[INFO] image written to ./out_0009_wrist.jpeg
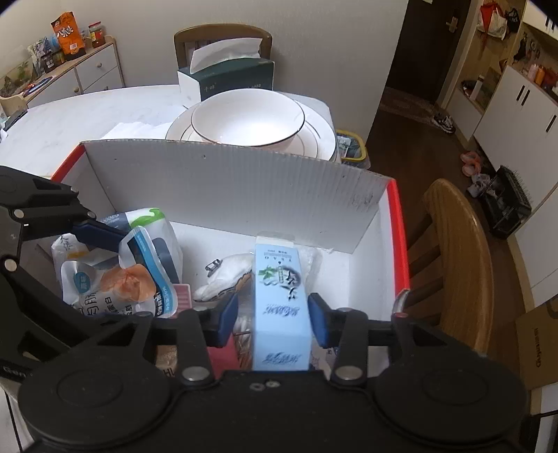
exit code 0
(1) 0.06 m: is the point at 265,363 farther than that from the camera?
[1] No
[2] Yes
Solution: 2
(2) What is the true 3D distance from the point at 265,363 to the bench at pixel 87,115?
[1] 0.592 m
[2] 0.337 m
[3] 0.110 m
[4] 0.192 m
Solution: 1
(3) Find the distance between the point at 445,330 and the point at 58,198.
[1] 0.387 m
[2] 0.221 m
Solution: 1
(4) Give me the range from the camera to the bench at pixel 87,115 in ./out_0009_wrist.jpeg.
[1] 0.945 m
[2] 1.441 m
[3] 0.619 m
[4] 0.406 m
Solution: 4
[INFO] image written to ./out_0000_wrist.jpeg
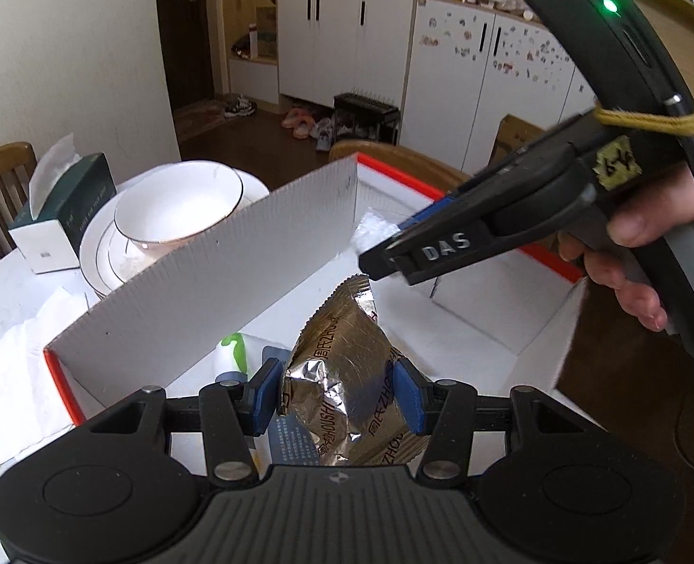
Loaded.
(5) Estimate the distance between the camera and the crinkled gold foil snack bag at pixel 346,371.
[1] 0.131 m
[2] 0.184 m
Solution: 1
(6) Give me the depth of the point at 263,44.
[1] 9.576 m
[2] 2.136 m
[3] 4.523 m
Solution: 2
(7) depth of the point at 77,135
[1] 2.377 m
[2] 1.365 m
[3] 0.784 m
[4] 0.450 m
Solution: 3
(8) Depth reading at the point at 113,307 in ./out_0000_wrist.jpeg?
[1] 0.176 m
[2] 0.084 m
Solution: 1
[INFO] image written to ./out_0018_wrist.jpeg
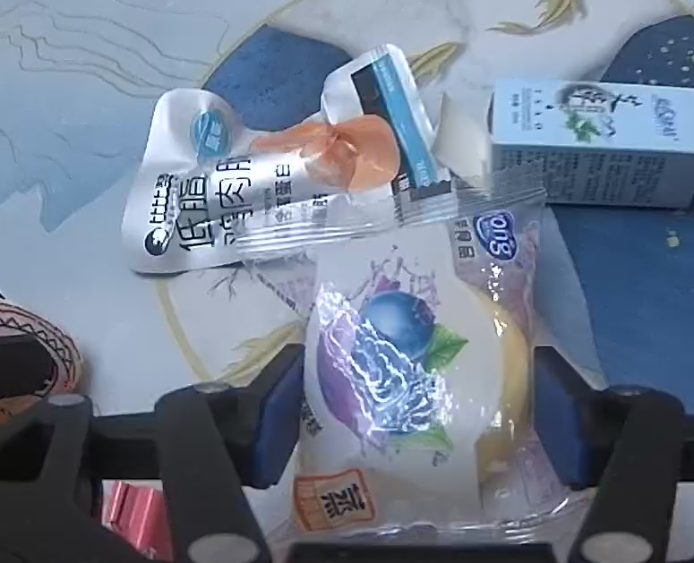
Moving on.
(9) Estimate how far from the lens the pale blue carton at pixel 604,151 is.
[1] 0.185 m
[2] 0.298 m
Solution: 1
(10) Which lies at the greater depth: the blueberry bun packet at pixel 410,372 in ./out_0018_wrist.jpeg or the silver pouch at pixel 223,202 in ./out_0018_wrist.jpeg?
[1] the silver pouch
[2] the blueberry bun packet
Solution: 1
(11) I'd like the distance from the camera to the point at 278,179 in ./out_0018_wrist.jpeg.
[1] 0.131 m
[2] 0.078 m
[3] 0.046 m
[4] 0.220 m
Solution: 4
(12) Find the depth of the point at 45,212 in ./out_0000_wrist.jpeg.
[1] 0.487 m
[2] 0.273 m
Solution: 2
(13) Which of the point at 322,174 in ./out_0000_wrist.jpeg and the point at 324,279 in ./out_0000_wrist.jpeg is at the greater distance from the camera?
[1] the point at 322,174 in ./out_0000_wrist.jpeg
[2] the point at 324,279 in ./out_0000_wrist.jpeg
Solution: 2
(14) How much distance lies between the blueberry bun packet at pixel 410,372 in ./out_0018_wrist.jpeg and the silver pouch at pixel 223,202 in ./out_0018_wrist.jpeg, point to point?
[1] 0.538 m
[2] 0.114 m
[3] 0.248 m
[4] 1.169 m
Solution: 2
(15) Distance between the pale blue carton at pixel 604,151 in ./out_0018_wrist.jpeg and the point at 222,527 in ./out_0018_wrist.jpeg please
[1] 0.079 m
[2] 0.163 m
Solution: 2
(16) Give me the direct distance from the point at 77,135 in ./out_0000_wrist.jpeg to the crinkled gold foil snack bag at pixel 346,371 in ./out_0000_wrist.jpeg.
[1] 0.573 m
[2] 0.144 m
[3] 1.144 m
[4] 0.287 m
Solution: 3
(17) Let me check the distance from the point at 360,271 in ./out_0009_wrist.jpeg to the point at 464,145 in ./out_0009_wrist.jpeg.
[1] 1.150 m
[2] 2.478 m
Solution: 2
